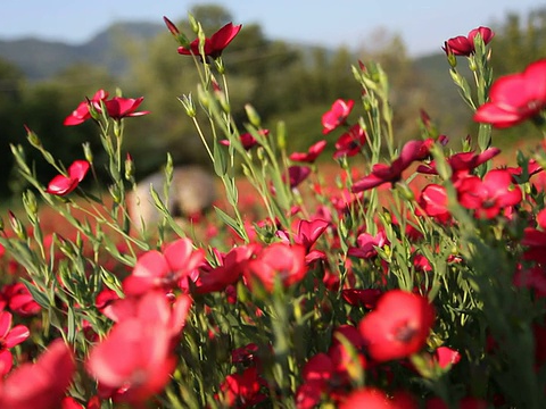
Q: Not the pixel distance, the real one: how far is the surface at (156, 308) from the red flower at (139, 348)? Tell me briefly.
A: approx 1.4 centimetres
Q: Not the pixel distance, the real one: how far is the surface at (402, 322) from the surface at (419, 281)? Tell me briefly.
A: approx 2.1 centimetres
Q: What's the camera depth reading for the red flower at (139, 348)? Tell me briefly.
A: About 27.8 centimetres.
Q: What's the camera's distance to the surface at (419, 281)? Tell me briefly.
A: Estimated at 29.6 centimetres.
